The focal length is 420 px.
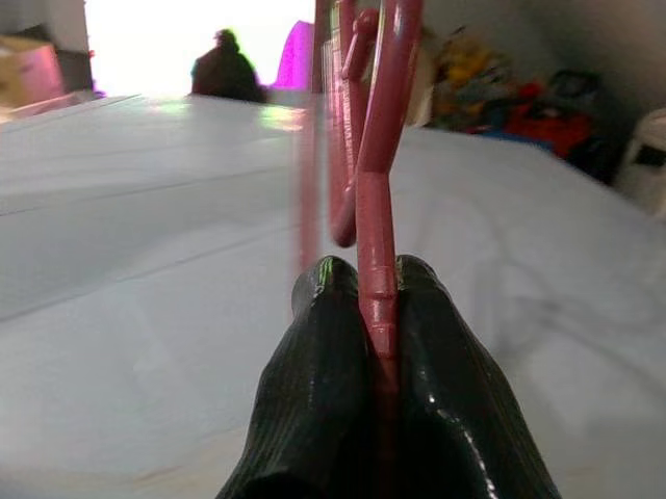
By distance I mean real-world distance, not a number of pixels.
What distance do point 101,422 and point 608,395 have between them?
21.4 cm

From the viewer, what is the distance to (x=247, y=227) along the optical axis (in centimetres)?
28.8

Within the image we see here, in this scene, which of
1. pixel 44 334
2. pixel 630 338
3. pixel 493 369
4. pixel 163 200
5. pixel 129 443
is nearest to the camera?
pixel 493 369

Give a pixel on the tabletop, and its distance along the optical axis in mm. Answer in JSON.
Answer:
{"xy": [135, 209], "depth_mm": 287}

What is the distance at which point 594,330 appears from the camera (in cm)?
24.6

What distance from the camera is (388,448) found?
0.062 metres

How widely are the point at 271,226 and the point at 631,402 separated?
225 mm

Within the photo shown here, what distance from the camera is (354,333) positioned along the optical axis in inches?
2.55

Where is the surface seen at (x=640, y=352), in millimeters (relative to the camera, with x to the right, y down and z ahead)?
(172, 61, 232)

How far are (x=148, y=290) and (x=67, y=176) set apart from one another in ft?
0.573

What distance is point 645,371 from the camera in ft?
0.713

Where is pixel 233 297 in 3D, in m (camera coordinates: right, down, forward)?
(-0.050, 0.028, 0.214)

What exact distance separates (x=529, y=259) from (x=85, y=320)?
29.3 cm

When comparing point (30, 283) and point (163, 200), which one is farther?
point (163, 200)

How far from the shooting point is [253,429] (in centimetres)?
5.9

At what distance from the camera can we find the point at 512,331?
0.231 metres

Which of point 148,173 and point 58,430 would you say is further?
point 148,173

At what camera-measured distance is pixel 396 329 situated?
0.069 meters
